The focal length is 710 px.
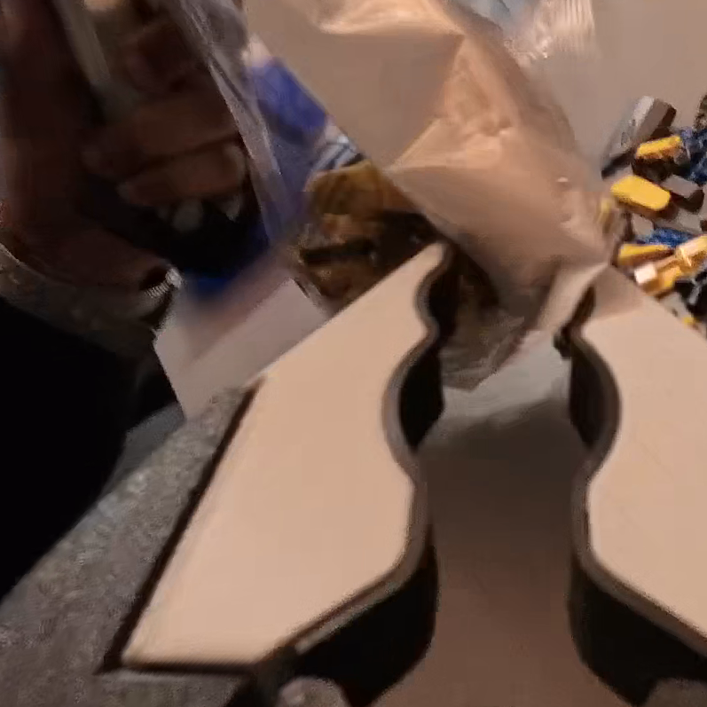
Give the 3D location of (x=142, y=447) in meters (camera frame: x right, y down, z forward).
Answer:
(-0.137, 0.062, 0.551)

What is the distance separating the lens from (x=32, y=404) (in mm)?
372

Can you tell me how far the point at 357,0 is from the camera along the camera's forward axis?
4.92 inches

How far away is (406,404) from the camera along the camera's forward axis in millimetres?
99

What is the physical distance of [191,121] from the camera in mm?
261

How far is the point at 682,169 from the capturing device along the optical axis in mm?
288

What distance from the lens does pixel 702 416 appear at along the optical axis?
0.273 feet

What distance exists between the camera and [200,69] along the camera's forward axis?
0.850ft

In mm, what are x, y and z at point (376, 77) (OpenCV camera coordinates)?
(5, -48, 124)

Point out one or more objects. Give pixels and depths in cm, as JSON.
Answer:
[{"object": "bag", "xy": [363, 56], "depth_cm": 12.4}]

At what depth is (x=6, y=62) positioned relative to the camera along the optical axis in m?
0.248
